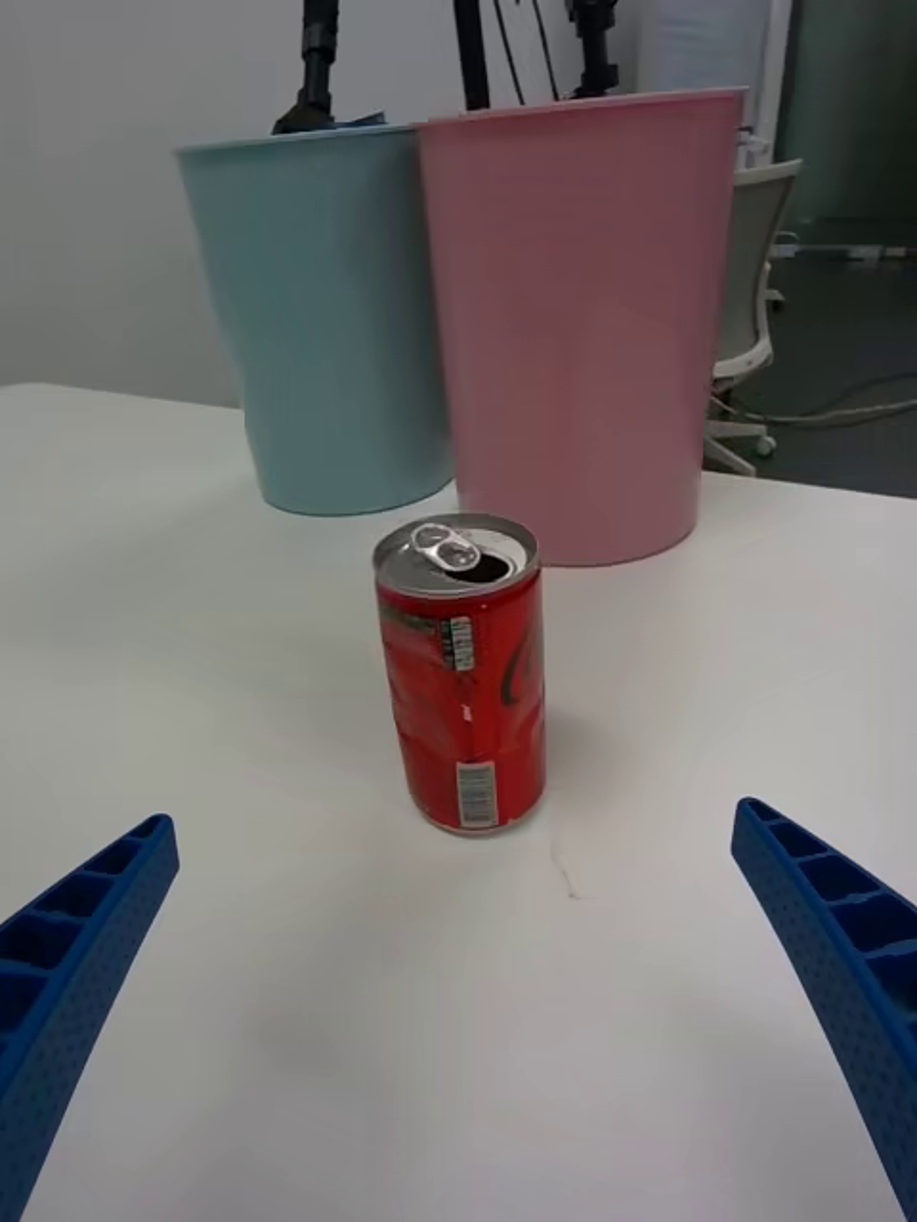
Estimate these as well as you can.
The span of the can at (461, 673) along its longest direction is 4.4 in.
